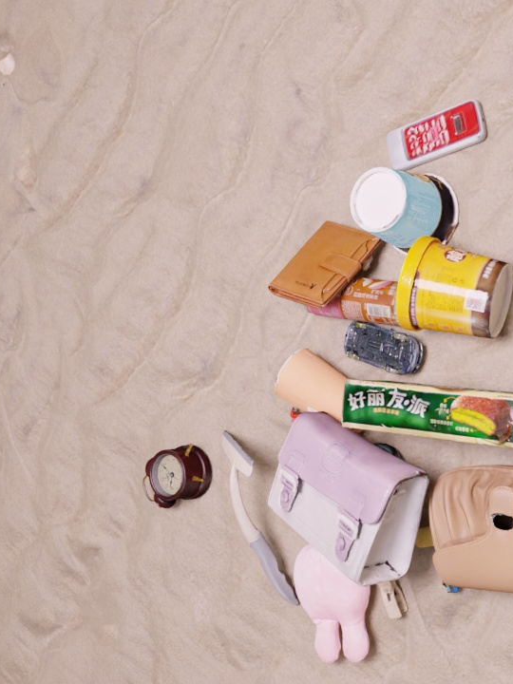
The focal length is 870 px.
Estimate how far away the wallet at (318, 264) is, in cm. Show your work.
Edges: (357, 228), (293, 301)
Actual span ≈ 12.8 cm
Apparent span = √((357 − 293)² + (301 − 228)²) = 97 px
Distance = focal length × actual span ÷ apparent span = 870 × 12.8 ÷ 97 = 114.8 cm
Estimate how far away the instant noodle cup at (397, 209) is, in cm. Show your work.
Edges: (350, 209), (458, 209)
Actual span ≈ 13.6 cm
Apparent span = 458 − 350 = 108 px
Distance = focal length × actual span ÷ apparent span = 870 × 13.6 ÷ 108 = 109.6 cm
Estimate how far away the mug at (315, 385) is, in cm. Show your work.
Edges: (277, 374), (344, 392)
Actual span ≈ 9.3 cm
Apparent span = √((344 − 277)² + (392 − 374)²) = 69 px
Distance = focal length × actual span ÷ apparent span = 870 × 9.3 ÷ 69 = 117.3 cm
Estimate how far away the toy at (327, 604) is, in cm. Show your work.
Edges: (310, 545), (349, 661)
Actual span ≈ 16.3 cm
Apparent span = √((349 − 310)² + (661 − 545)²) = 122 px
Distance = focal length × actual span ÷ apparent span = 870 × 16.3 ÷ 122 = 116.2 cm
